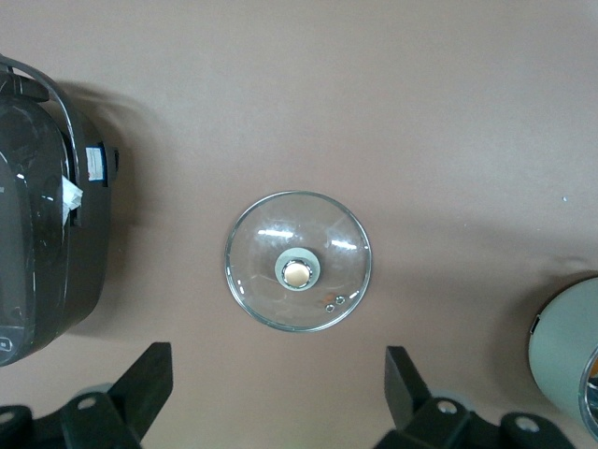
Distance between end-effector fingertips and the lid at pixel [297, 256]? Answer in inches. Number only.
15.6
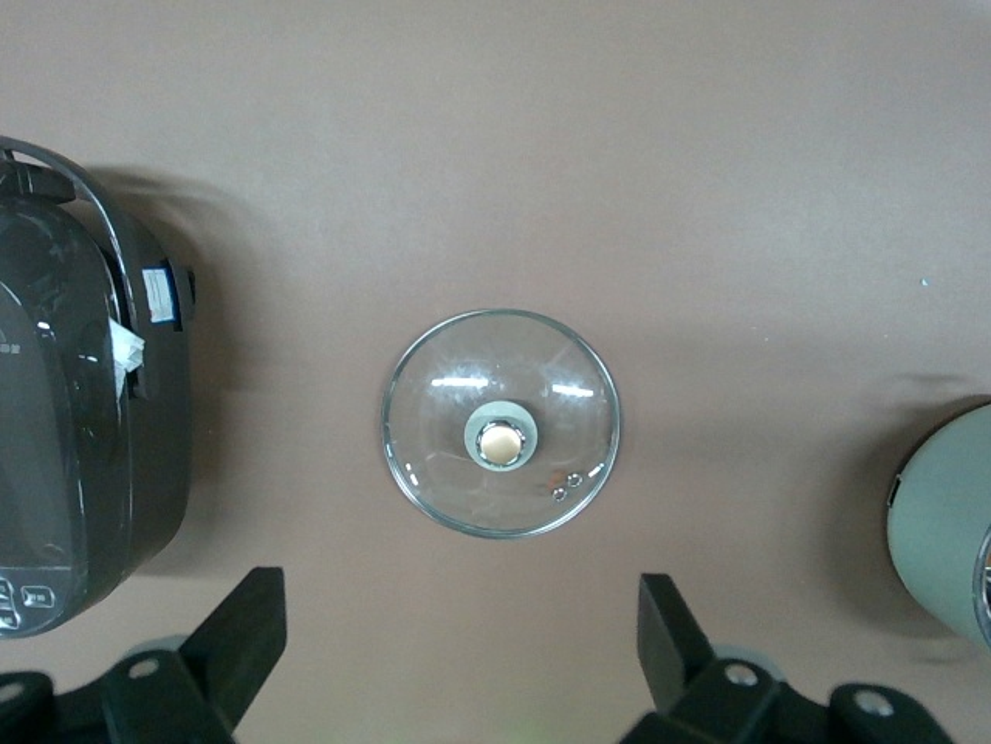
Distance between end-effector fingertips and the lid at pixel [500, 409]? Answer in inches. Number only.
16.3
